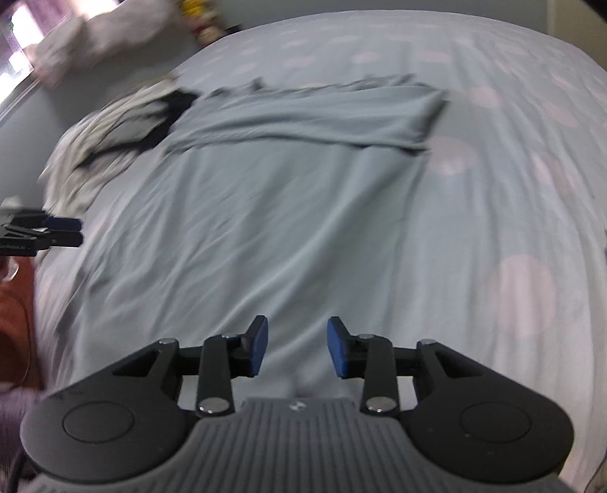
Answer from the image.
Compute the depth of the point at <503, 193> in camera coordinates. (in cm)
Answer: 23.2 centimeters
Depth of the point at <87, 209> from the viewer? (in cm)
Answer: 45.4 centimeters
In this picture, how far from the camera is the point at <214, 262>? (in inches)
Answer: 11.0 inches
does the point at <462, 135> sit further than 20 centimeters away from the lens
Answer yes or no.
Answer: Yes
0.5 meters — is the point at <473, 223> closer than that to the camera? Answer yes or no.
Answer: Yes
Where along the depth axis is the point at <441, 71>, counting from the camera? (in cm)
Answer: 38.5 centimeters
